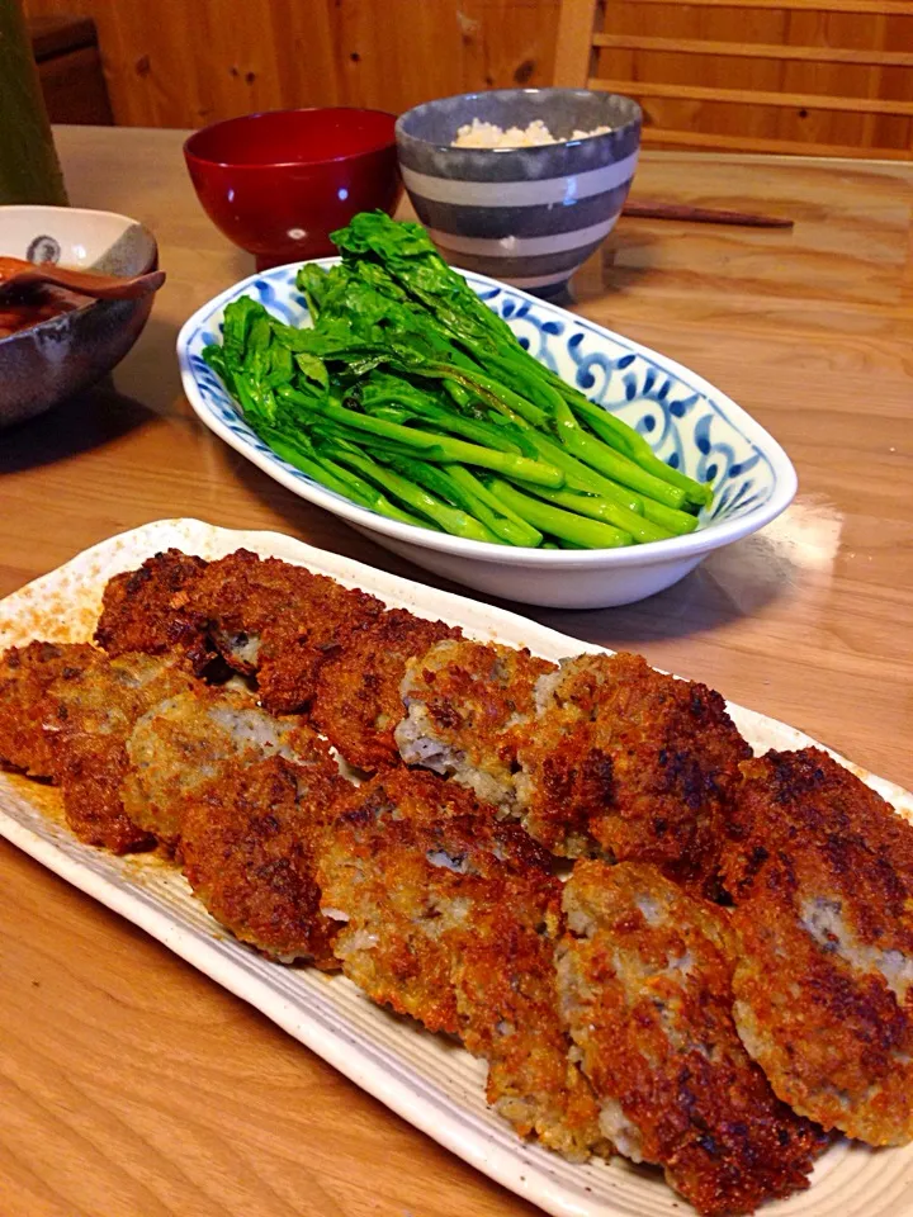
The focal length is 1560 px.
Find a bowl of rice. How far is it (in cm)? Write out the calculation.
Location: (520, 178)
Edges: (406, 188), (634, 167)
Size in the image = sqrt((634 - 406)^2 + (188 - 167)^2) = 229 px
Actual size ≈ 10.8 cm
Depth = focal length * actual size / size in the image = 1560 * 10.8 / 229 = 73.6 cm
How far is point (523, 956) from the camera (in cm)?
45.0
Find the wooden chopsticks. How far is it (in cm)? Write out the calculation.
Location: (703, 214)
Edges: (624, 208), (793, 223)
Size in the image = sqrt((793 - 624)^2 + (223 - 208)^2) = 170 px
Actual size ≈ 9.4 cm
Depth = focal length * actual size / size in the image = 1560 * 9.4 / 170 = 86.3 cm
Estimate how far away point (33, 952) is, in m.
0.485
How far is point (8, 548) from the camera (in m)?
0.633
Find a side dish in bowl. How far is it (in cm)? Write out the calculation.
Location: (478, 424)
Edges: (189, 322), (767, 520)
Size in the image = sqrt((767 - 189)^2 + (520 - 322)^2) = 611 px
Actual size ≈ 24.5 cm
Depth = focal length * actual size / size in the image = 1560 * 24.5 / 611 = 62.6 cm
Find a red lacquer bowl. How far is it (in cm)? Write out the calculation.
Location: (293, 178)
Edges: (197, 193), (394, 160)
Size in the image = sqrt((394 - 197)^2 + (193 - 160)^2) = 200 px
Actual size ≈ 10.0 cm
Depth = focal length * actual size / size in the image = 1560 * 10.0 / 200 = 78.0 cm
